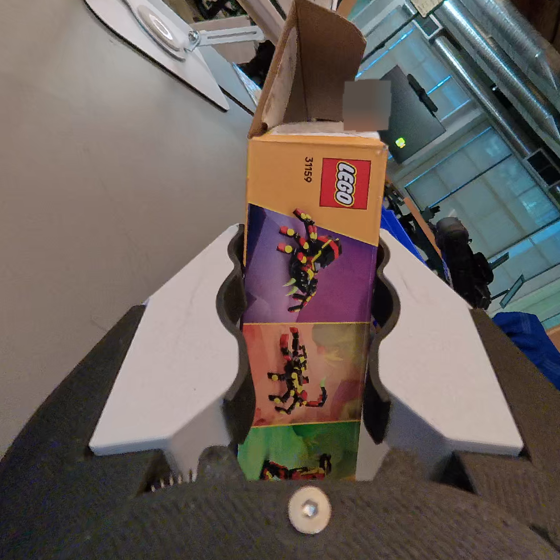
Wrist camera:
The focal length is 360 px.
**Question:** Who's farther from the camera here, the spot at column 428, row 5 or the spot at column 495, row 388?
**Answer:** The spot at column 428, row 5 is deeper.

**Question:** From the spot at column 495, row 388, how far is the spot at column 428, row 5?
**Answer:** The distance is about 329.4 cm.

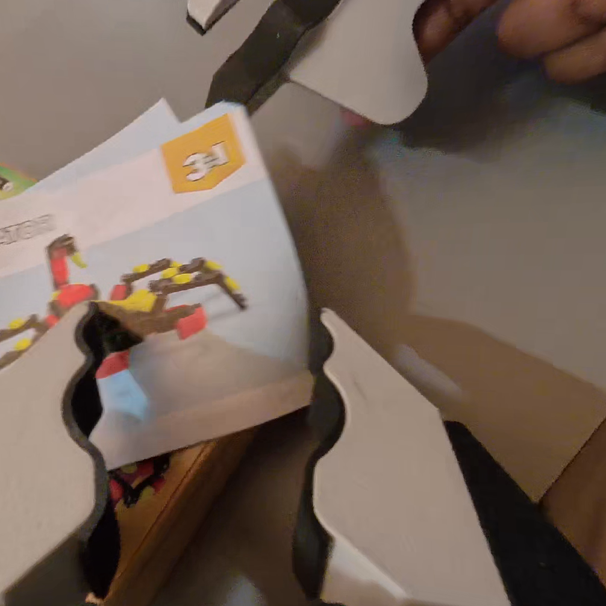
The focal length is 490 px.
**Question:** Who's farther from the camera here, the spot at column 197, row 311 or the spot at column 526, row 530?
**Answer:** The spot at column 197, row 311 is deeper.

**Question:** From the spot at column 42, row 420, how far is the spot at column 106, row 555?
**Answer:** The distance is about 2.9 cm.

